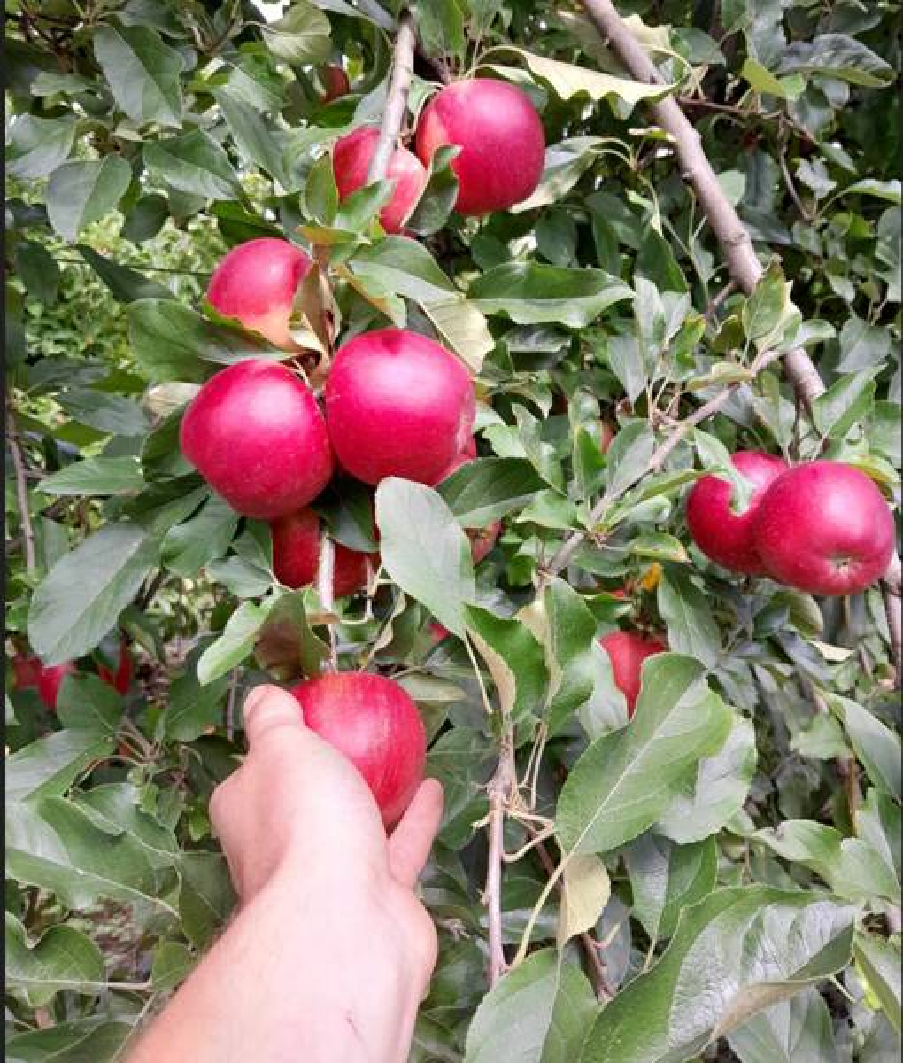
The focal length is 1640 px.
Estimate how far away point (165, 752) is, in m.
0.932
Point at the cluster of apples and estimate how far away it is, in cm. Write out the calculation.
Pixel: (795, 523)
Opposite edges: (687, 505), (893, 541)
Size in the image = √((893 - 687)² + (541 - 505)²) = 209 px
Actual size ≈ 11.0 cm
Distance from the camera = focal length × actual size / size in the image = 1640 × 11.0 / 209 = 86.3 cm
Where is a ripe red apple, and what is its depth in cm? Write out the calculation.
Pixel: (397, 406)
Opposite edges: (369, 333), (431, 484)
Size in the image = √((431 - 369)² + (484 - 333)²) = 163 px
Actual size ≈ 7.0 cm
Distance from the camera = focal length × actual size / size in the image = 1640 × 7.0 / 163 = 70.4 cm
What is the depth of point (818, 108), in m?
1.109
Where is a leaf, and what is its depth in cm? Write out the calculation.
Pixel: (641, 759)
Opposite edges: (569, 851), (702, 668)
Size in the image = √((702 - 569)² + (851 - 668)²) = 226 px
Actual size ≈ 9.2 cm
Distance from the camera = focal length × actual size / size in the image = 1640 × 9.2 / 226 = 66.8 cm
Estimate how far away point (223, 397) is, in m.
0.708
